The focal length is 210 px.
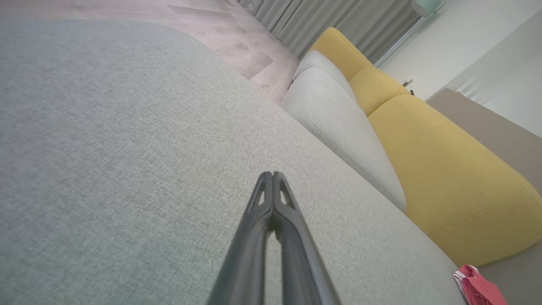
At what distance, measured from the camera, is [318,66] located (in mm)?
1665

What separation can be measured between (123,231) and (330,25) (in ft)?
12.169

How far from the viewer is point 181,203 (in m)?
0.159

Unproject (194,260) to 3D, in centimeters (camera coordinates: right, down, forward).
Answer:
(-5.3, 6.9, 14.2)

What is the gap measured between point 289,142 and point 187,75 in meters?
0.172

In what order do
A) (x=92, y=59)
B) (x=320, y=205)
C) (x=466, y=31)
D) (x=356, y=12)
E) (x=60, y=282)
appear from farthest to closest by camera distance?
1. (x=356, y=12)
2. (x=466, y=31)
3. (x=320, y=205)
4. (x=92, y=59)
5. (x=60, y=282)

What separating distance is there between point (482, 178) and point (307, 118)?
2.084 feet

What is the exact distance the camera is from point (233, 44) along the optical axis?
166.4 centimetres

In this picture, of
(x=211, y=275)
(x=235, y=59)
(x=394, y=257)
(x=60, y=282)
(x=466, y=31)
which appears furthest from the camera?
(x=466, y=31)

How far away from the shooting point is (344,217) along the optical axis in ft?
0.939

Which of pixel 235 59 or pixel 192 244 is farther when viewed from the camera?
pixel 235 59

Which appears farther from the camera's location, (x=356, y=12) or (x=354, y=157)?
(x=356, y=12)

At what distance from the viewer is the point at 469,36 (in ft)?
5.502

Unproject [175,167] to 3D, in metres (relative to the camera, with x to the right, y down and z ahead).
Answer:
(-0.081, 0.005, 0.174)

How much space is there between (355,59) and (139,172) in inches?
113.66

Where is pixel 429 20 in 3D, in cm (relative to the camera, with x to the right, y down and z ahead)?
(205.4, -182.9, 256.1)

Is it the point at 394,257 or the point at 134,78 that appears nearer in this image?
the point at 134,78

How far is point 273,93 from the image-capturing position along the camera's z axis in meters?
1.574

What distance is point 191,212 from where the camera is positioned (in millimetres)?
160

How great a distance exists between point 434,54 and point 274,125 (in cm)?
250.5

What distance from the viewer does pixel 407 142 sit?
1.060 meters

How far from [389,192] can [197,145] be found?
2.333ft

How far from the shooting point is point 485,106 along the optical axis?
1443 mm
